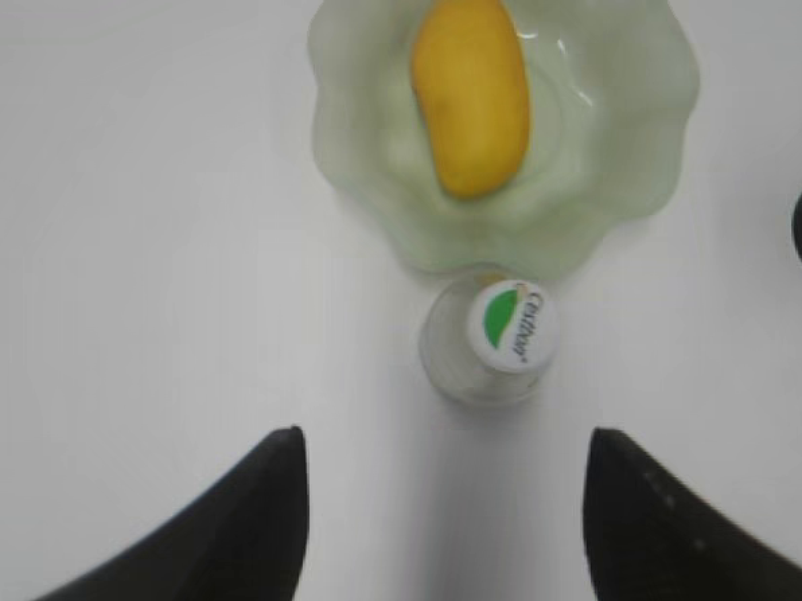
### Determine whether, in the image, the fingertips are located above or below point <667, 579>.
The fingertips appear above point <667, 579> in the image.

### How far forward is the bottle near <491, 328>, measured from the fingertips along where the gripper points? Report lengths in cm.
Still 10.6 centimetres.

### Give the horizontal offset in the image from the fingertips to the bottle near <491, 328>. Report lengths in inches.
It's 0.7 inches right.

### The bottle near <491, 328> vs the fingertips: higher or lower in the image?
In the image, the bottle near <491, 328> appears higher than the fingertips.

